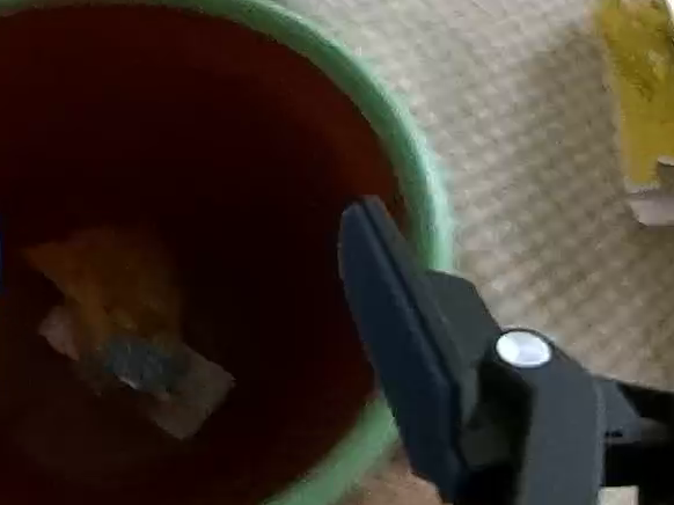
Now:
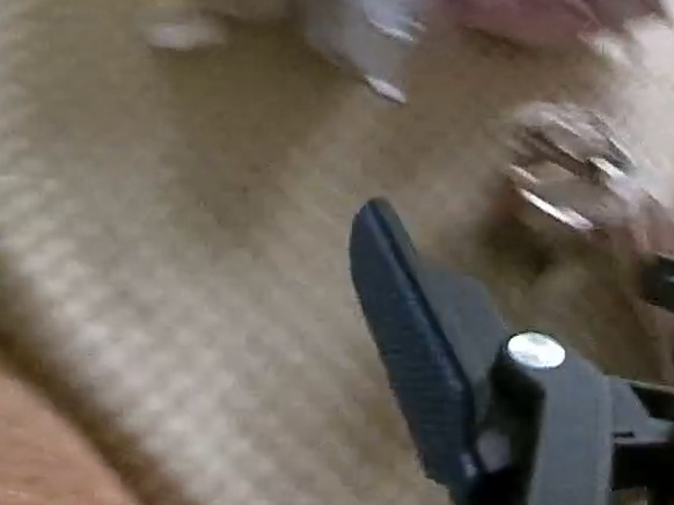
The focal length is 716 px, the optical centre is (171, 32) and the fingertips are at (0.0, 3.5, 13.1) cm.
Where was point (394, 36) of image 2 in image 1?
out of view
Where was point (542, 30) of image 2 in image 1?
out of view
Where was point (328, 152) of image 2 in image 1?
out of view
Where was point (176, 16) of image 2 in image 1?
[653, 196]
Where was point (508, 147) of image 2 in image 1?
out of view
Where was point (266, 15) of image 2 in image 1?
out of view
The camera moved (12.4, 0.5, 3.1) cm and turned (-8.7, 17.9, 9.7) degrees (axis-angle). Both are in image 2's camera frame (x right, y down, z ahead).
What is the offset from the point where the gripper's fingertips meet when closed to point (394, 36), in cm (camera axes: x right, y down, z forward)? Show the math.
Match in image 1: out of view, so can't triangulate
Depth ~ 25.8 cm
Right of the camera ~ 8.3 cm
Down from the camera ~ 0.1 cm
Offset = (right, down, depth) - fingertips = (8.3, 0.1, 25.8) - (0.0, 3.5, 13.1) = (8.3, -3.4, 12.7) cm
Between the fingers? no
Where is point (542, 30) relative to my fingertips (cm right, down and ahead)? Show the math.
Match in image 1: out of view, so can't triangulate
Depth ~ 29.9 cm
Right of the camera ~ 17.1 cm
Down from the camera ~ -0.1 cm
Offset = (right, down, depth) - fingertips = (17.1, -0.1, 29.9) - (0.0, 3.5, 13.1) = (17.1, -3.6, 16.8) cm
Between the fingers? no
